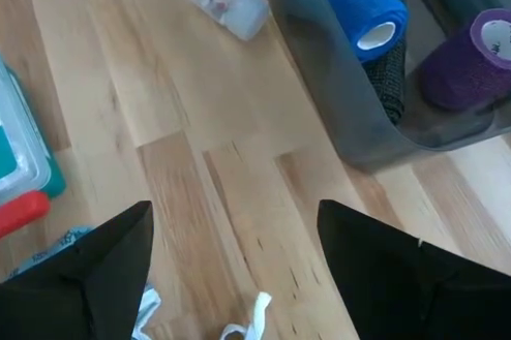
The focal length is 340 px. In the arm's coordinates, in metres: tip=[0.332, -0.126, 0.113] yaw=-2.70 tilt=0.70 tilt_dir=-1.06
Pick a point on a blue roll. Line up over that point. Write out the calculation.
Blue roll: pixel (359, 7)
Going straight down, the gripper lands at: (238, 246)
Offset right in the image ~ 0.071 m
Offset up in the image ~ 0.125 m
Image right, in the arm's axes = (cos(yaw), sin(yaw)) = (cos(-2.70), sin(-2.70)) = (-0.904, -0.427)
Image up, in the arm's axes = (-sin(yaw), cos(yaw)) = (0.427, -0.904)
Move = offset right * image right + offset up * image up = 0.071 * (-0.904, -0.427) + 0.125 * (0.427, -0.904) = (-0.011, -0.143) m
Target = tip + move = (0.332, -0.126) + (-0.011, -0.143) = (0.321, -0.269) m
Distance to move = sqrt((-0.011)**2 + (-0.143)**2) = 0.143 m
Lined up to begin with (within 0.02 m)? 0.143 >= 0.02, so no
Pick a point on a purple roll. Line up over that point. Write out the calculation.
Purple roll: pixel (479, 57)
Going straight down, the gripper lands at: (238, 246)
Offset right in the image ~ 0.147 m
Offset up in the image ~ 0.104 m
Image right, in the arm's axes = (cos(yaw), sin(yaw)) = (cos(-2.70), sin(-2.70)) = (-0.904, -0.427)
Image up, in the arm's axes = (-sin(yaw), cos(yaw)) = (0.427, -0.904)
Move = offset right * image right + offset up * image up = 0.147 * (-0.904, -0.427) + 0.104 * (0.427, -0.904) = (-0.088, -0.157) m
Target = tip + move = (0.332, -0.126) + (-0.088, -0.157) = (0.244, -0.283) m
Distance to move = sqrt((-0.088)**2 + (-0.157)**2) = 0.180 m
Lined up to begin with (within 0.02 m)? 0.180 >= 0.02, so no
